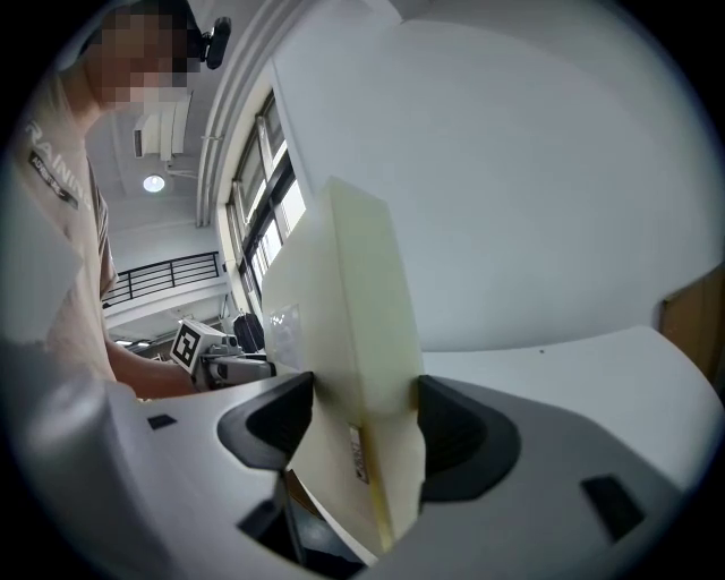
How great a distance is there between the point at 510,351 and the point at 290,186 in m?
2.285

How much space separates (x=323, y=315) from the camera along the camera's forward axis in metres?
0.106

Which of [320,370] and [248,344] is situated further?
[248,344]

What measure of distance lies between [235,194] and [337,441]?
4716 mm

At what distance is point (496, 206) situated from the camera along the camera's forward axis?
0.446 metres

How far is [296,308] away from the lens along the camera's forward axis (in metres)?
0.133

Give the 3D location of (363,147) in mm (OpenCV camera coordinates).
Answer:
(-5, -694, 686)

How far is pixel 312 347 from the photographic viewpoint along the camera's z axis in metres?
0.115

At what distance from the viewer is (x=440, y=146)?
495 mm

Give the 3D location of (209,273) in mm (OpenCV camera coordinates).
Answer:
(-4389, -501, 3862)

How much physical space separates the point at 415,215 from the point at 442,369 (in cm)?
57.5

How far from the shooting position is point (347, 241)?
0.338 ft

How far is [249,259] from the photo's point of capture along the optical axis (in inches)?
113.52

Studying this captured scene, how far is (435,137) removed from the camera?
492 mm

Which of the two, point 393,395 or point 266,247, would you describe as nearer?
point 393,395

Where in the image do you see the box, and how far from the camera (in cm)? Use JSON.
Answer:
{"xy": [356, 373], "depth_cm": 8.8}

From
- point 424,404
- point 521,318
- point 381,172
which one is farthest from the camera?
point 381,172

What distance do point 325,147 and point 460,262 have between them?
97.0 centimetres
